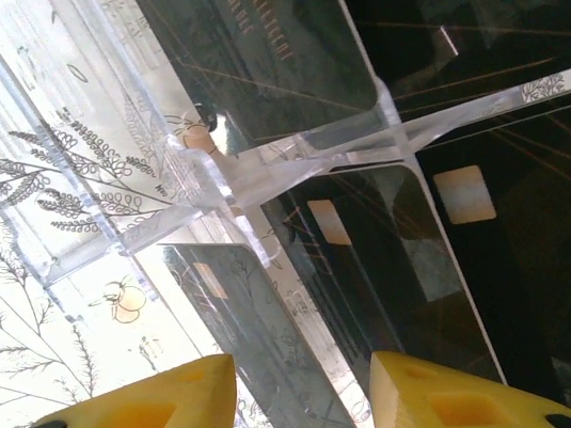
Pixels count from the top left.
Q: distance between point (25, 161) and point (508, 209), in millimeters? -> ~136 mm
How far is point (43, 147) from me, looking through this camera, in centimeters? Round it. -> ~13 cm
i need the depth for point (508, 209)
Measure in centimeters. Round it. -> ~7 cm
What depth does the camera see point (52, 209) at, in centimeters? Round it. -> ~14 cm
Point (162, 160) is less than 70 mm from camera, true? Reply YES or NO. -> NO
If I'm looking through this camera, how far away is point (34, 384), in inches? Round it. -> ~6 in
